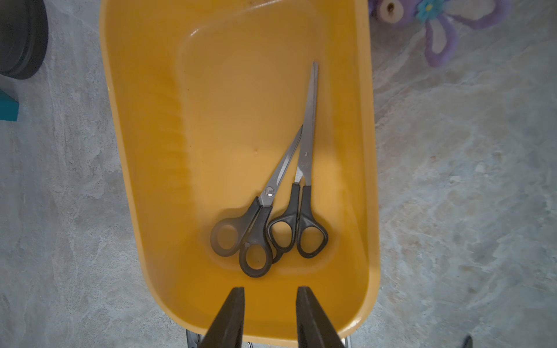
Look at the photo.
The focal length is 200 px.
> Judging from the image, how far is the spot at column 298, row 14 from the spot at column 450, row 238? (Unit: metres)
Roughly 0.21 m
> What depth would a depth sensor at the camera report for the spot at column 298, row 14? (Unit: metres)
Roughly 0.16 m
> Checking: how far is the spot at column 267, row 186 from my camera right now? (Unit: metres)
Roughly 0.18 m
